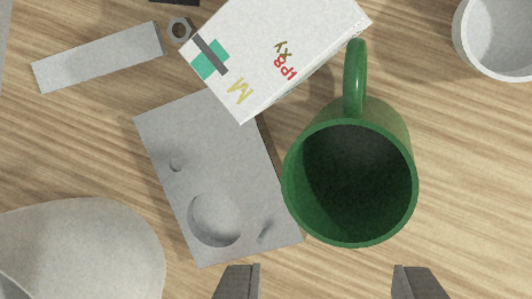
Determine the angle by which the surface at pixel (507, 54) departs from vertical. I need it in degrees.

90

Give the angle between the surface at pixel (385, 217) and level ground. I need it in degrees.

90

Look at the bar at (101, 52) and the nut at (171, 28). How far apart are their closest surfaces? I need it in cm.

0.9

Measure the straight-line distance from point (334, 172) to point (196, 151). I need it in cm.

9.4

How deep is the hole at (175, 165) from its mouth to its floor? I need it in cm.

0.4

